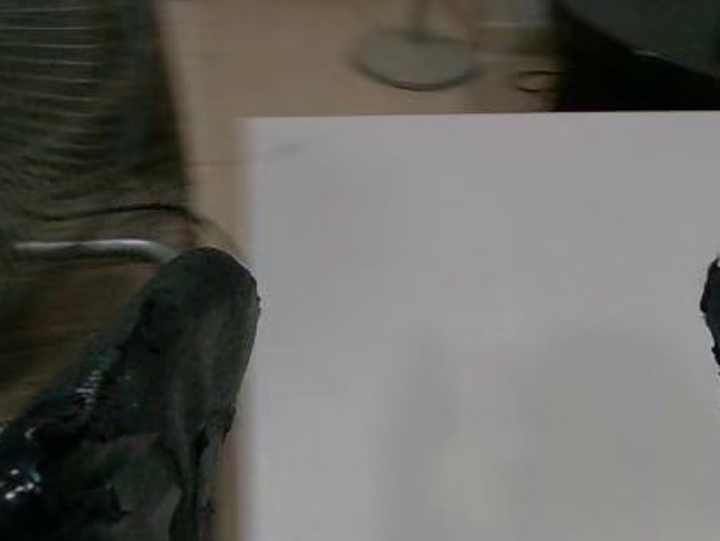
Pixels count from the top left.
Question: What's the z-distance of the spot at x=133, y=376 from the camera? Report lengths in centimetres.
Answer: 7.2 centimetres

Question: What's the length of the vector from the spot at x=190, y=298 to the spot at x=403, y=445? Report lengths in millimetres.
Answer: 197 millimetres

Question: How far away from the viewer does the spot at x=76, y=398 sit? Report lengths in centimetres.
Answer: 6.7 centimetres

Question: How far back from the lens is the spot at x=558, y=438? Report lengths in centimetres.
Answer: 27.0 centimetres

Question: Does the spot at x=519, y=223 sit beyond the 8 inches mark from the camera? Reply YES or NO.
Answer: YES

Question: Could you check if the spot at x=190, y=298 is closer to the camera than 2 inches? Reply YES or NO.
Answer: NO

